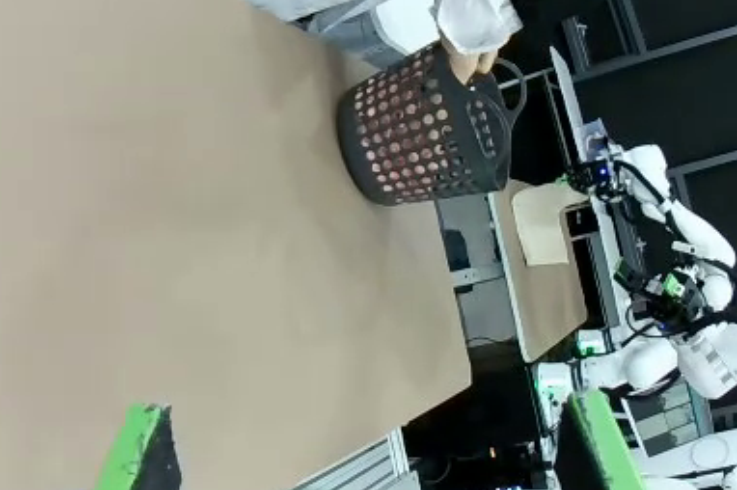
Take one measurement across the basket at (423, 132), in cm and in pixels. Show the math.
True span ≈ 21.4 cm
Edge pixels: (416, 52), (439, 198)
Apparent span = √((439 - 416)² + (198 - 52)²) = 148 px
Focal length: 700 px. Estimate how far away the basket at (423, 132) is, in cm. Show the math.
Depth = focal length · true span / apparent span = 700 · 21.4 / 148 = 101.2 cm
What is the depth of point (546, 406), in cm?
207.4
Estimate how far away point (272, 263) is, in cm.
79.6
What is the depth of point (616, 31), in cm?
450.0
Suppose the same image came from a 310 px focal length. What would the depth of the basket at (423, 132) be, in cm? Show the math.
Depth = focal length · true span / apparent span = 310 · 21.4 / 148 = 44.8 cm
